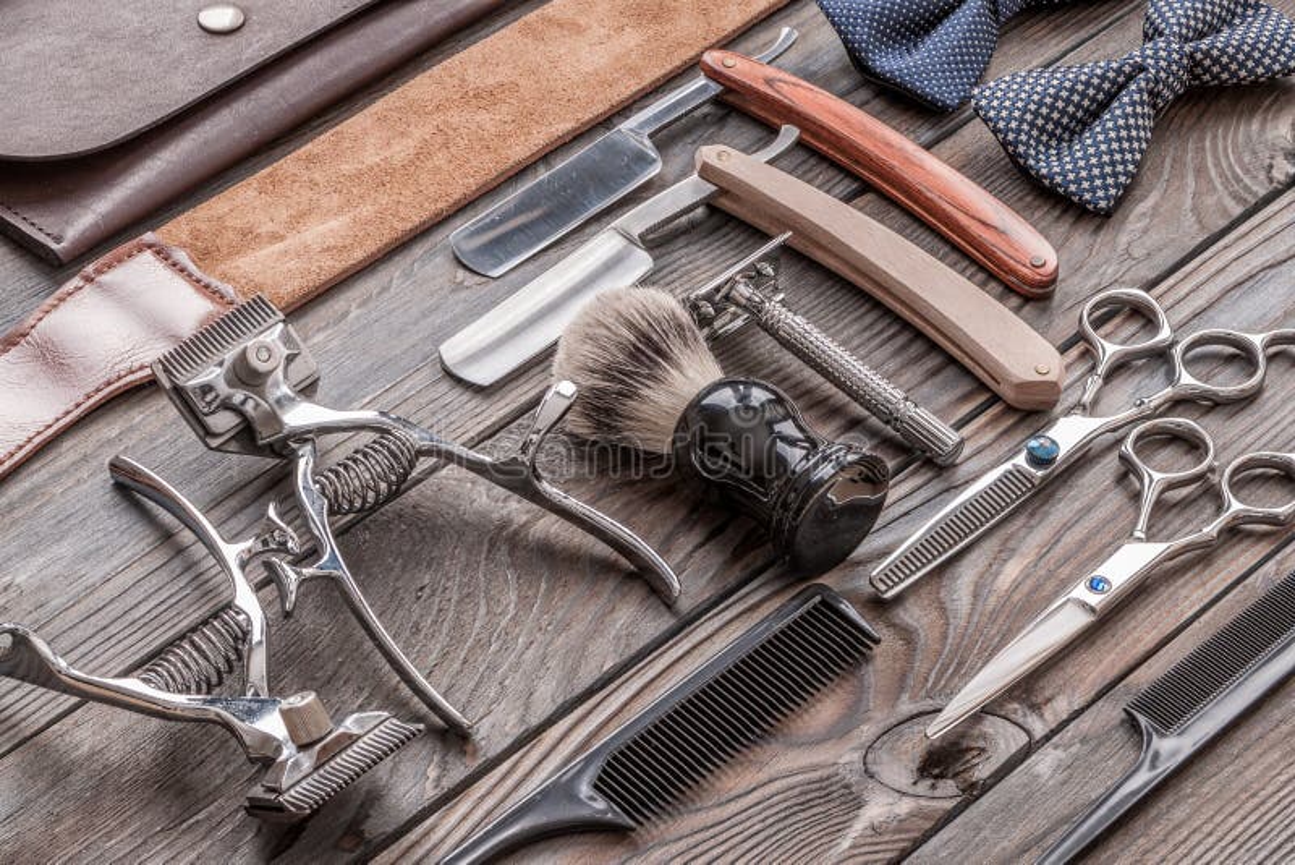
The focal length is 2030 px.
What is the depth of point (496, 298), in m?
0.727
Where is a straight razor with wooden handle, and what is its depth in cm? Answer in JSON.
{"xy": [815, 238], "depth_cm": 72.5}
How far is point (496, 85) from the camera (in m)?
0.790
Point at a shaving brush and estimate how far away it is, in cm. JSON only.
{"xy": [716, 425], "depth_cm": 63.7}
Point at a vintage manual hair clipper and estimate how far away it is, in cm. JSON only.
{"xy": [284, 423], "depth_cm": 64.0}
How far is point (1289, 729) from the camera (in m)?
0.613
